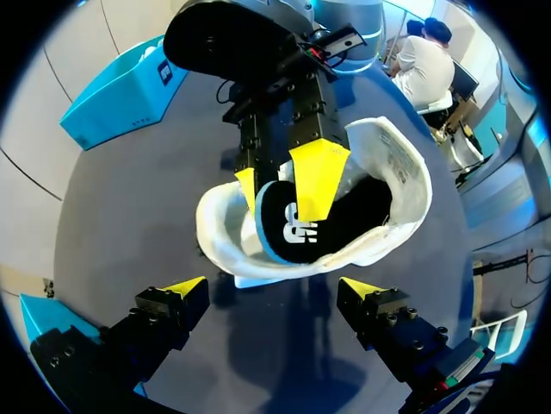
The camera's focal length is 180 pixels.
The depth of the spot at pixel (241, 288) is 19 centimeters.
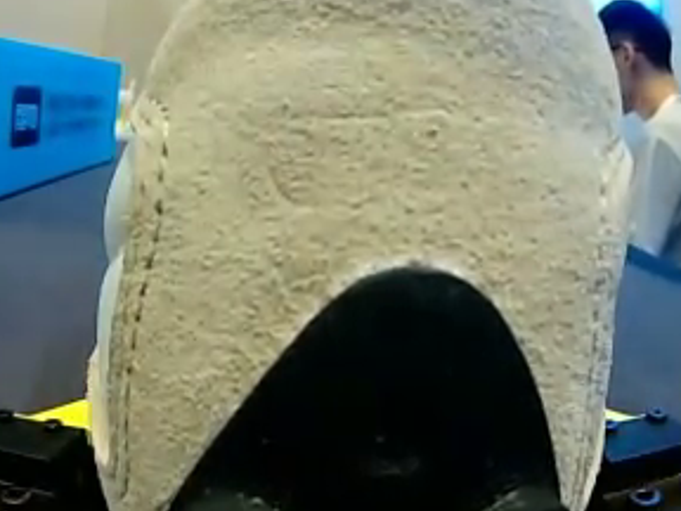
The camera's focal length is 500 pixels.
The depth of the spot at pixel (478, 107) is 5 centimeters.
